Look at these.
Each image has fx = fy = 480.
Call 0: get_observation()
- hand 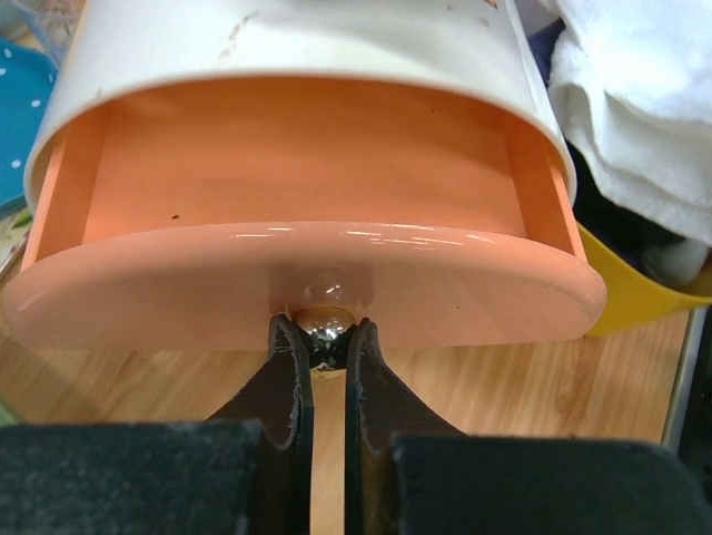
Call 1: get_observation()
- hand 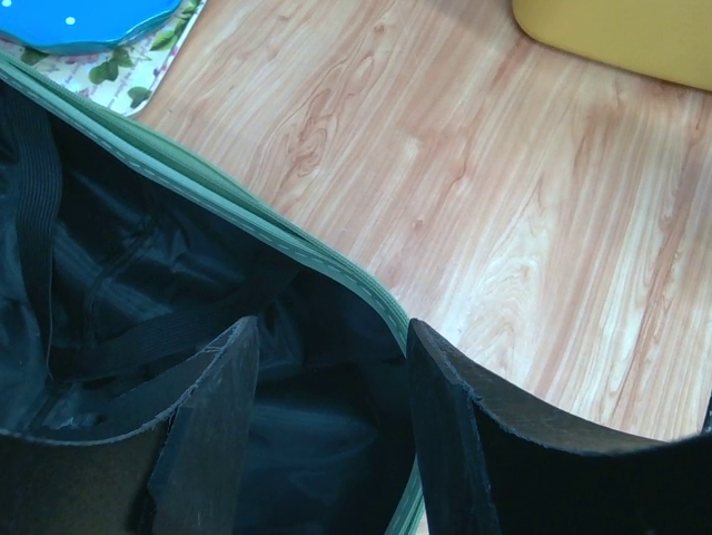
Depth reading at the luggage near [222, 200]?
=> 225 millimeters
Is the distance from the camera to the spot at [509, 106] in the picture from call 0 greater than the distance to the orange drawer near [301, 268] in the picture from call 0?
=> yep
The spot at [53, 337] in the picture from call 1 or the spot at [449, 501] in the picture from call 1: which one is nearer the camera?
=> the spot at [449, 501] in the picture from call 1
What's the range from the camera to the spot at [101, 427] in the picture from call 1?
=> 67 millimeters
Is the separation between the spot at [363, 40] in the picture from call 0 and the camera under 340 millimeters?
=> yep
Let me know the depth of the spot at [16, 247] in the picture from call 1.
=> 270 millimeters
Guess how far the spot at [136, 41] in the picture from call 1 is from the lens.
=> 369 millimeters
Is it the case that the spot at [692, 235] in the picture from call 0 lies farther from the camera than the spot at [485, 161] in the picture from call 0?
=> yep
